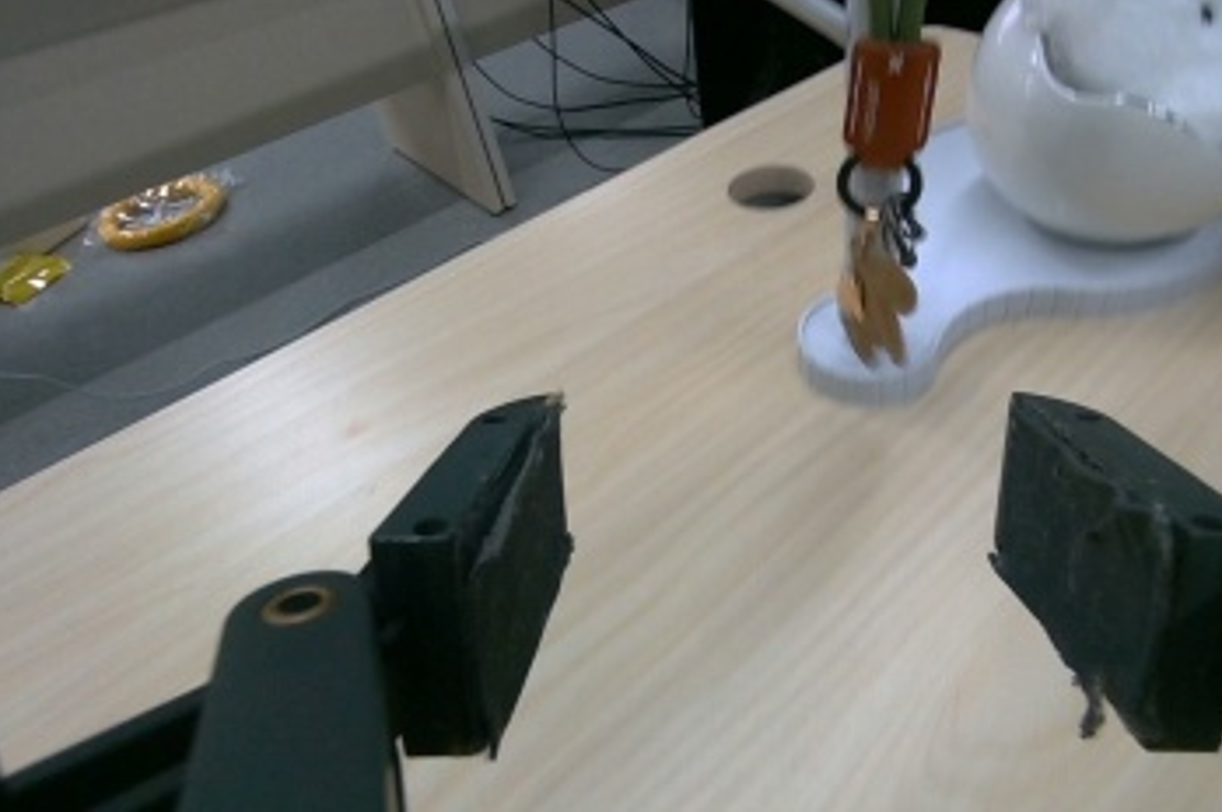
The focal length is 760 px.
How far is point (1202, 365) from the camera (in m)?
0.299
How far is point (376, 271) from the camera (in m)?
1.519
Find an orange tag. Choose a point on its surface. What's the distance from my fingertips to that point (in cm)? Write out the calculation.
Where the fingertips would meet: at (789, 442), depth: about 11.4 cm
Orange tag: at (891, 68), depth: about 22.0 cm
Forward = object depth - fingertip depth = 22.0 - 11.4 = 10.6 cm
Right of the fingertips: about 3.9 cm
Down from the fingertips: about -10.2 cm
Total distance = sqrt(forward^2 + right^2 + down^2) = sqrt(10.6^2 + 3.9^2 + (-10.2)^2) = 15.2 cm
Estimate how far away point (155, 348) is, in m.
1.397
